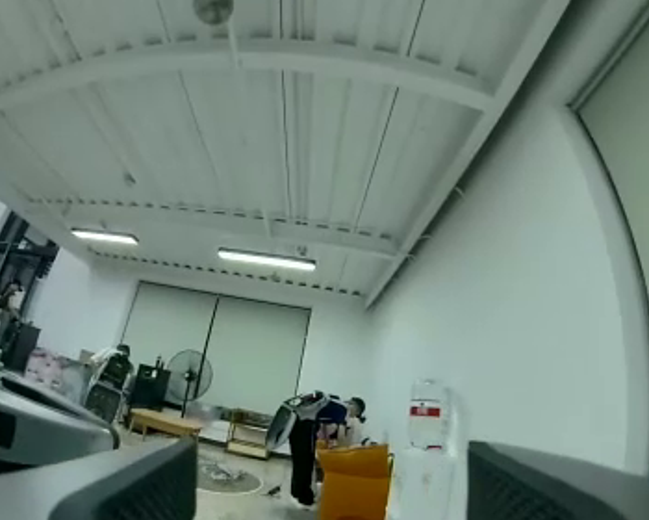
camera depth of point <151, 195> = 2.94 m
point <260, 441> distance from viewpoint = 3.63 m
which farther point <412, 116> vs point <407, 316> = Point <407, 316>
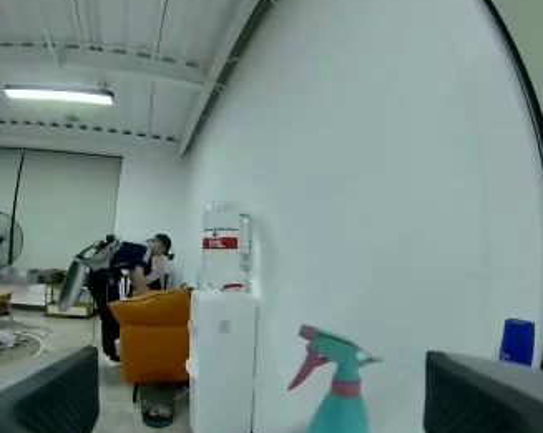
camera depth of point <291, 143> = 1.08 m
point <278, 67> distance from viewpoint = 1.28 m
which farther point <52, 277> vs point <281, 223> = Point <52, 277>
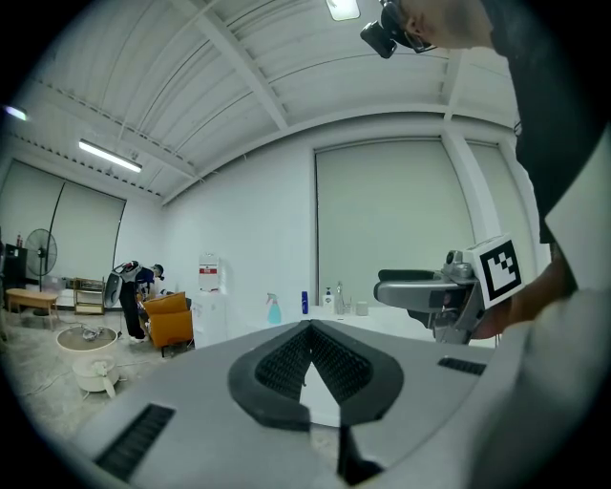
camera depth of point <257, 198> = 1.58 m
point <251, 162> distance from viewpoint = 1.78 m
which farther point <198, 327> vs point <201, 190> = Point <201, 190>
